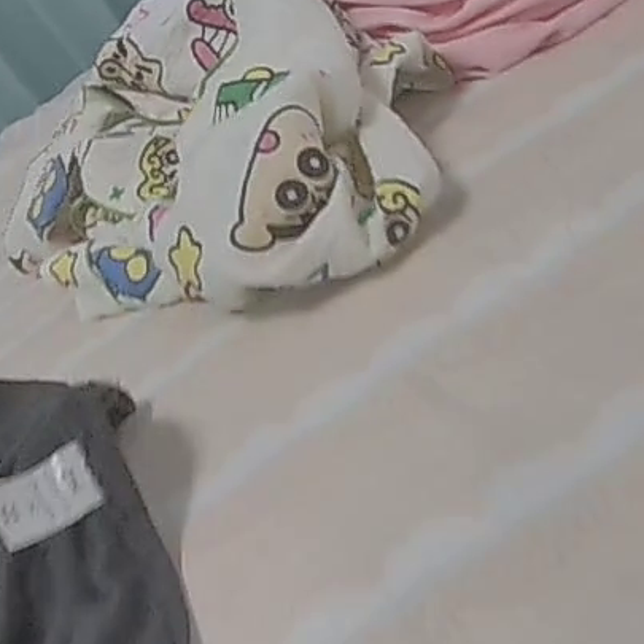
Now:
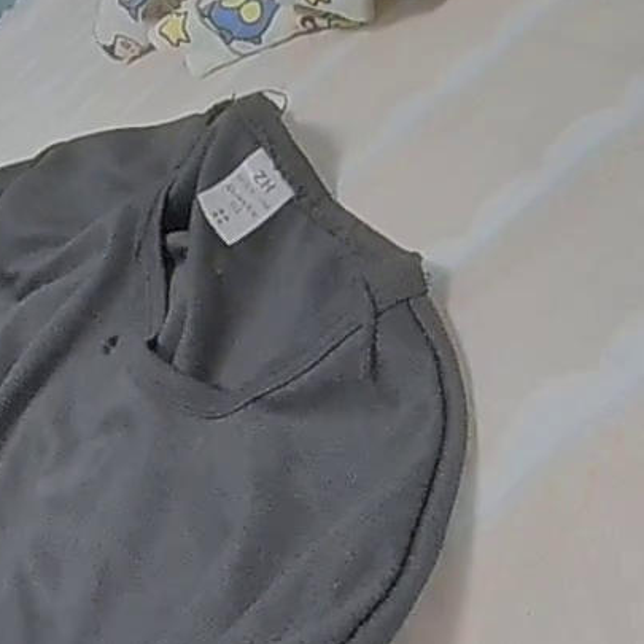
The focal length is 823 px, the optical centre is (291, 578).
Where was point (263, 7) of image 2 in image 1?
[147, 266]
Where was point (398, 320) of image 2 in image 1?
out of view
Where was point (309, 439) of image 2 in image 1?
out of view
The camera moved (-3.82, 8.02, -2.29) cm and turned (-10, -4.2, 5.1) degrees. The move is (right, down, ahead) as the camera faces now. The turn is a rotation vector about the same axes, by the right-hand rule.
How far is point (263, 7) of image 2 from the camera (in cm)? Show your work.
Same point in image 1: (147, 266)
Lens distortion: too large to triangulate
Depth by eye ~ 34.2 cm
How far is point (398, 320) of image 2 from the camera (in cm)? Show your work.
Same point in image 1: out of view, so can't triangulate
Depth by eye ~ 20.8 cm
